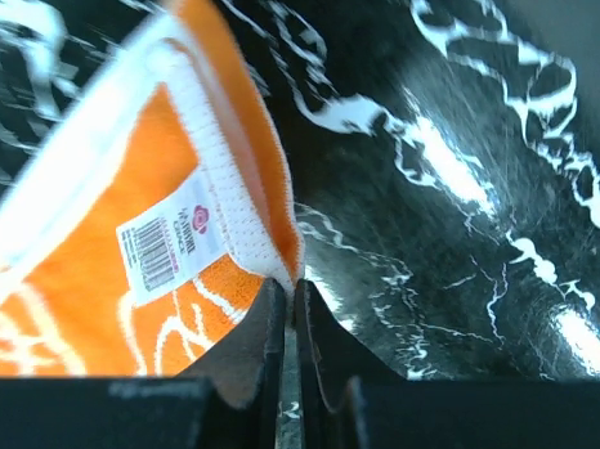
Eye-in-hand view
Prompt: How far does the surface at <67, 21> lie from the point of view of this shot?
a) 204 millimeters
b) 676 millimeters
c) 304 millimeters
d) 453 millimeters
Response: a

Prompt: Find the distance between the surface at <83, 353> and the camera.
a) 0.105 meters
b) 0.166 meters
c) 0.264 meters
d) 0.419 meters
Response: c

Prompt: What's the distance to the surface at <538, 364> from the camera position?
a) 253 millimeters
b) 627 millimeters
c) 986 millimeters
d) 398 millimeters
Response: a

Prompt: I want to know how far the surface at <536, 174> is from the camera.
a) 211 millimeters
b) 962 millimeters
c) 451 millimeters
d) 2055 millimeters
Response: a

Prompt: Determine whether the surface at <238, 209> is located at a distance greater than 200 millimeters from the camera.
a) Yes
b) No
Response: b

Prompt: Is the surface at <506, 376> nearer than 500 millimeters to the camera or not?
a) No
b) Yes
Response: b

